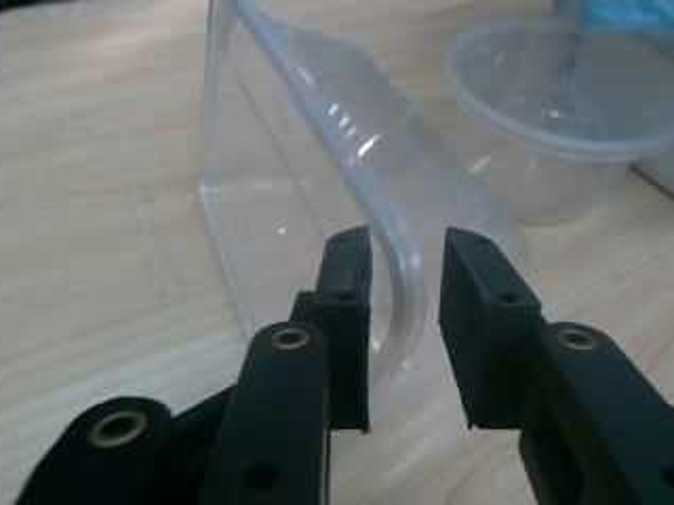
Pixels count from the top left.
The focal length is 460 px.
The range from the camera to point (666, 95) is 22.4 centimeters.
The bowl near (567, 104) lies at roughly 30.7 centimeters from the camera.
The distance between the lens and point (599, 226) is 24.7 centimeters.
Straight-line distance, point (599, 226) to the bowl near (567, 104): 10.8 centimeters.
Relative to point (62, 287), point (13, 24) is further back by 16.2 centimeters.
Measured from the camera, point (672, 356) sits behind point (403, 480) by 2.9 centimeters.
